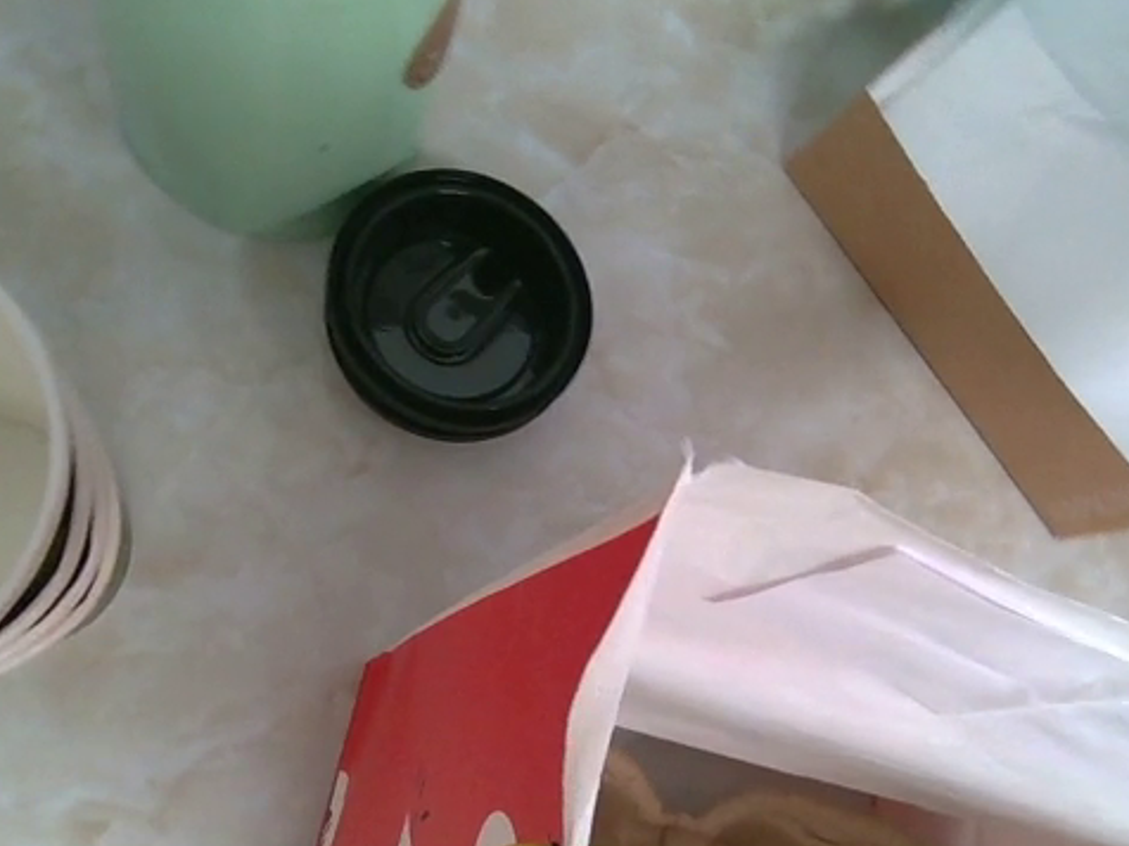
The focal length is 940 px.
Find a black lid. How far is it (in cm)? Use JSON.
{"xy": [458, 318], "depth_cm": 32.4}
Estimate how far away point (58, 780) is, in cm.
29.4
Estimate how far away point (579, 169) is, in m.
0.363
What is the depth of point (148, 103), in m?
0.266
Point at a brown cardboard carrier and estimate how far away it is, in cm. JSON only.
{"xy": [852, 171], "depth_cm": 36.0}
